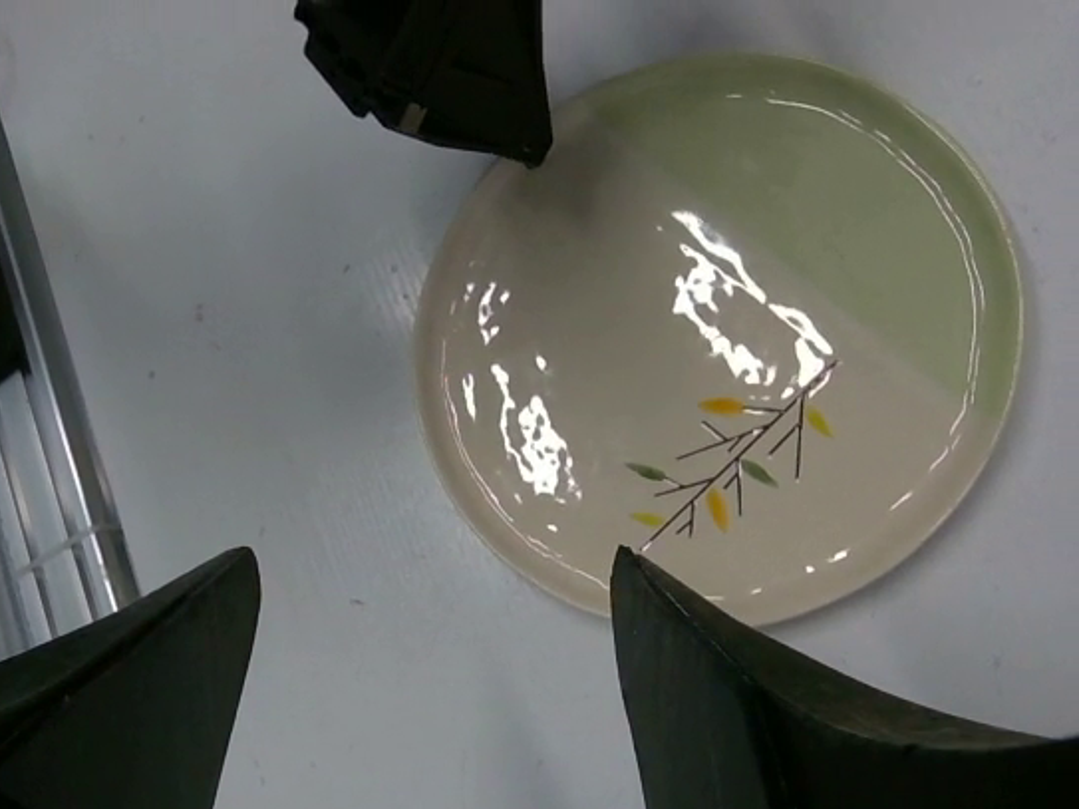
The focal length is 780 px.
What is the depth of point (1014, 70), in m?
0.260
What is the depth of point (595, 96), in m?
0.313
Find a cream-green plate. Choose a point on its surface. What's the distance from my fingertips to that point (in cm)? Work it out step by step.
Where the fingertips would meet: at (430, 570), depth ≈ 14.9 cm
Cream-green plate: at (718, 338), depth ≈ 28.7 cm
Ahead = object depth - fingertip depth = 28.7 - 14.9 = 13.8 cm
Right of the fingertips ≈ 10.1 cm
Down from the fingertips ≈ -6.8 cm
Straight-line distance = √(ahead² + right² + down²) = √(13.8² + 10.1² + (-6.8)²) = 18.4 cm
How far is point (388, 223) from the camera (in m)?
0.347
